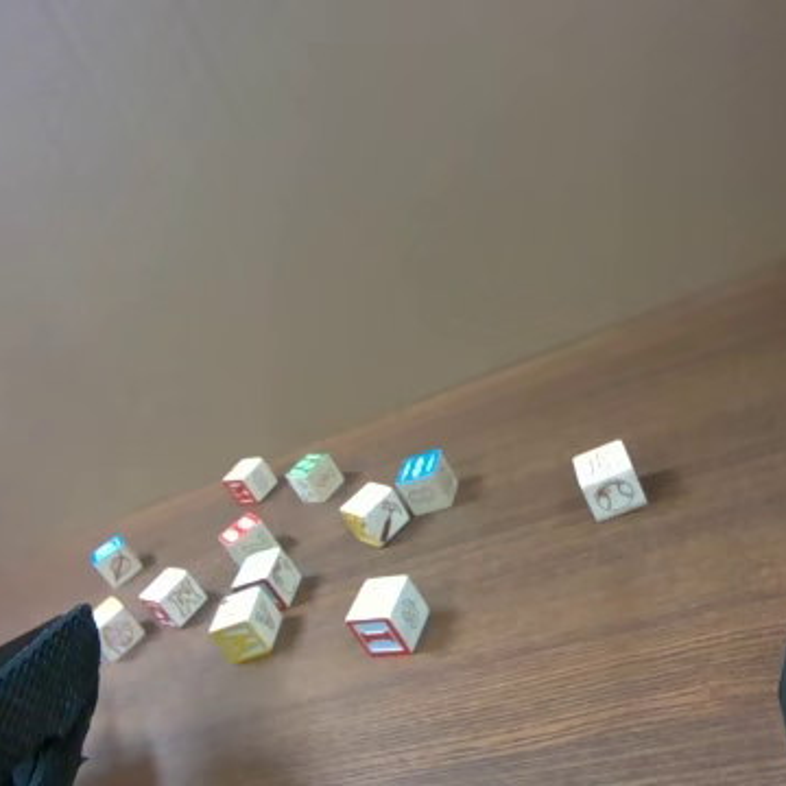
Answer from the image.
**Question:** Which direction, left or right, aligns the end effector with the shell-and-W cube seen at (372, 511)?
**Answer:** left

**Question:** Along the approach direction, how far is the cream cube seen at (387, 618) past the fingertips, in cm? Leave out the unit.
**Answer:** 21.1

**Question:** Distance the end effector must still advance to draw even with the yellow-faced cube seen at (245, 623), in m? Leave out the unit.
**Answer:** 0.255

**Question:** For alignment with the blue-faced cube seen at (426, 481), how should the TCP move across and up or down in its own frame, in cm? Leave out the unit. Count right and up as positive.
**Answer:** (-1.2, -18.0)

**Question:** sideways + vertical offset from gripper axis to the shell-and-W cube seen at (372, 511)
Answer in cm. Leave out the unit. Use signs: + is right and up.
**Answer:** (-4.8, -19.8)

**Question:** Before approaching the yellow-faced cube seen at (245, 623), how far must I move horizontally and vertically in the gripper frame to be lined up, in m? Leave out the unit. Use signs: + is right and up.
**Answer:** (-0.119, -0.231)

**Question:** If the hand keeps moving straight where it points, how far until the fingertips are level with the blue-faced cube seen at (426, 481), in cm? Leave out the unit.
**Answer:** 33.4

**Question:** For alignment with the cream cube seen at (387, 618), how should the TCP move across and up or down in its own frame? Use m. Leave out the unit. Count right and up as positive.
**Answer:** (-0.029, -0.187)

